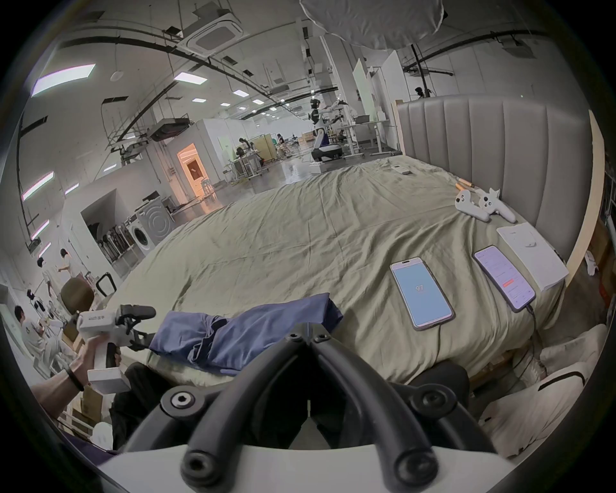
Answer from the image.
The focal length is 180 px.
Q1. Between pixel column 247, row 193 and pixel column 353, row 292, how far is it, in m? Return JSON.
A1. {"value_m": 4.020}

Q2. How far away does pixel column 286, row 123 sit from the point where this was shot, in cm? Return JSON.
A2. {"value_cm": 589.4}

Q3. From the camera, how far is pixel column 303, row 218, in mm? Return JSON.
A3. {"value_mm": 636}

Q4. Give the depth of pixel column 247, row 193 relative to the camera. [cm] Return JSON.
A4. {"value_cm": 384.4}

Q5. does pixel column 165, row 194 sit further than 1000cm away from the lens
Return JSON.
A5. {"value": false}

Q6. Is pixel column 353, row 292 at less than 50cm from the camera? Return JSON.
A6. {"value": true}

